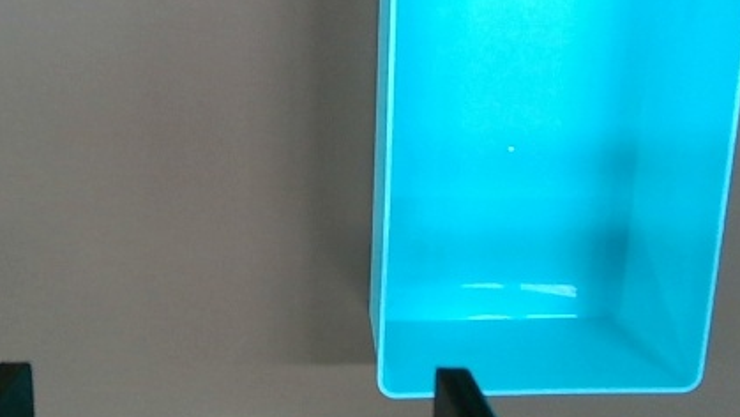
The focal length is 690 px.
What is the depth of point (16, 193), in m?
0.553
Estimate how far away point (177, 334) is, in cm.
58.1
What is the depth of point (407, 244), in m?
0.574
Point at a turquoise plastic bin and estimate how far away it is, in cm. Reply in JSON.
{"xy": [560, 78], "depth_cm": 54.9}
